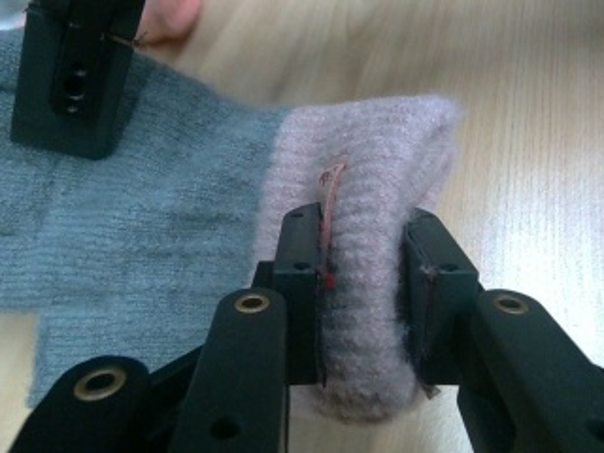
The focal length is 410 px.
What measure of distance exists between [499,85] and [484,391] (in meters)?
0.153

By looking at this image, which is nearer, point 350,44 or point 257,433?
point 257,433

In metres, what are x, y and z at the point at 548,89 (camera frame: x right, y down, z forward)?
(0.107, -0.059, 0.172)

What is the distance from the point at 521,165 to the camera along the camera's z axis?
0.157 m

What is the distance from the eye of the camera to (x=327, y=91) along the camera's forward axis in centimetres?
19.3

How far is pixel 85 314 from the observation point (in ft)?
0.393

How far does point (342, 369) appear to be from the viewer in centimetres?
8.6

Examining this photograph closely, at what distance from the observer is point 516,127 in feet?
0.543

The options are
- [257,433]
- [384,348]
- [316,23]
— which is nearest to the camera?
[257,433]

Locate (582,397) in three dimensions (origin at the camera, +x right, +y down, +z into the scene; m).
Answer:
(0.035, 0.021, 0.050)

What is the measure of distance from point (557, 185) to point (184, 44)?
0.198 meters

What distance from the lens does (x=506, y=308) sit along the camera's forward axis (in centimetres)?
6.9

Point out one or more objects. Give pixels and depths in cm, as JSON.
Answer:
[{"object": "knitted glove", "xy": [153, 218], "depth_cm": 13.4}]

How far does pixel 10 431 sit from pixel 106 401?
0.125 m

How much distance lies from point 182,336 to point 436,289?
73 mm

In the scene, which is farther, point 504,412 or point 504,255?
point 504,255

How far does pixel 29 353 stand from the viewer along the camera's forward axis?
6.13 inches

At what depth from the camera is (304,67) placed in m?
0.203
